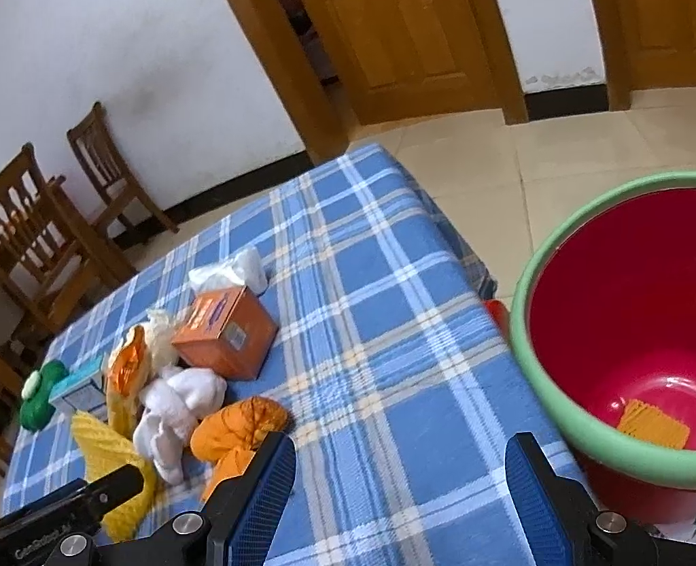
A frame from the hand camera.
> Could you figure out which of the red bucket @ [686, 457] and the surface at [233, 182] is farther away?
I think the surface at [233, 182].
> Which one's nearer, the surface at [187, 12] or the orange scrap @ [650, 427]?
Closer: the orange scrap @ [650, 427]
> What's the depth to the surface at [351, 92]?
About 203.9 cm from the camera.
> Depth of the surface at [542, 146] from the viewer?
Roughly 135.0 cm.
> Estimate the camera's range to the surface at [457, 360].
Around 20.3 cm.
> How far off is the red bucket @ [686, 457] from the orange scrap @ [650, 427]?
25.1 cm
